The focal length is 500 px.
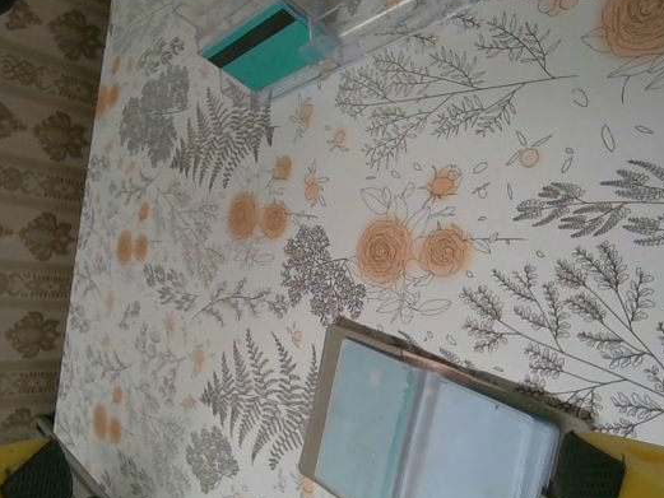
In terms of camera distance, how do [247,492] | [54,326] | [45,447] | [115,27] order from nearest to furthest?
[45,447] → [247,492] → [115,27] → [54,326]

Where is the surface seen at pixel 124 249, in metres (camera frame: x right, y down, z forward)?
(-0.235, 0.000, 0.550)

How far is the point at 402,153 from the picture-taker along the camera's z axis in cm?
30.5

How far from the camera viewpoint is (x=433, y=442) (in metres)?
0.259

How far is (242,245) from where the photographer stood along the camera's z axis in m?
0.403

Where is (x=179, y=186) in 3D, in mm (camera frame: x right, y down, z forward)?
(-150, -61, 482)

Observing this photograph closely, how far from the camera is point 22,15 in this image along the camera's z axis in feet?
2.083

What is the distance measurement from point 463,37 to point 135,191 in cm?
39.3

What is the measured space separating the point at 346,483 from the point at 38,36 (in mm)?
683

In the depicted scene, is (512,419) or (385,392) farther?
(385,392)

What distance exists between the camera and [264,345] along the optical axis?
0.372m

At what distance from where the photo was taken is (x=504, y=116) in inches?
10.40

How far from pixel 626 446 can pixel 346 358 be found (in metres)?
0.230

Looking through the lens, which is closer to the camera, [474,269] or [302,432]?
[474,269]

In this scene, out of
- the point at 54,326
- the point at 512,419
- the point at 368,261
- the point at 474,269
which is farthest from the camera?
the point at 54,326

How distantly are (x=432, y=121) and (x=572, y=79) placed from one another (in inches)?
2.98

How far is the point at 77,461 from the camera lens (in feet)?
1.921

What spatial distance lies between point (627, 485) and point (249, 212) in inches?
13.79

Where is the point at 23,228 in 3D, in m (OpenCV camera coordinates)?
(-0.422, -0.028, 0.657)

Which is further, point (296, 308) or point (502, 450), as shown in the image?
point (296, 308)

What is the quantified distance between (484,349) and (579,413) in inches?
2.01

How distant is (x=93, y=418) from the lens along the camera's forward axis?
0.564 metres

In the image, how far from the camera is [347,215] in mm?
330
